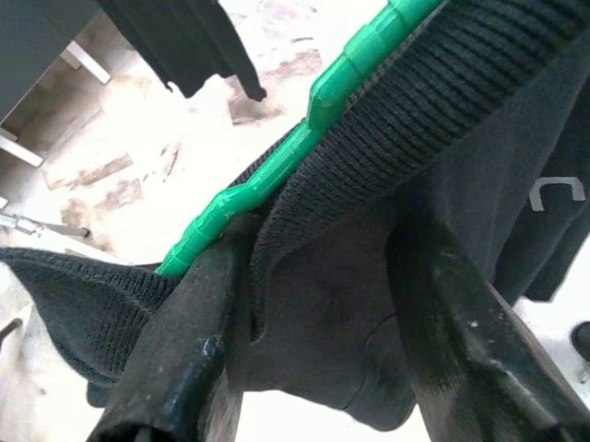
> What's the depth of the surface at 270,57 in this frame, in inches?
~42.5 inches
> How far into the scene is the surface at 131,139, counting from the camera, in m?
~1.182 metres
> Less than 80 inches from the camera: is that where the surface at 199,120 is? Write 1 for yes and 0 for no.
1
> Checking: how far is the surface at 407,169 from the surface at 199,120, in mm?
~1122 millimetres
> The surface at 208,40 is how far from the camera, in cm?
~84.8 centimetres
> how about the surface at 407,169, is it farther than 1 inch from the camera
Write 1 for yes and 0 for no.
1
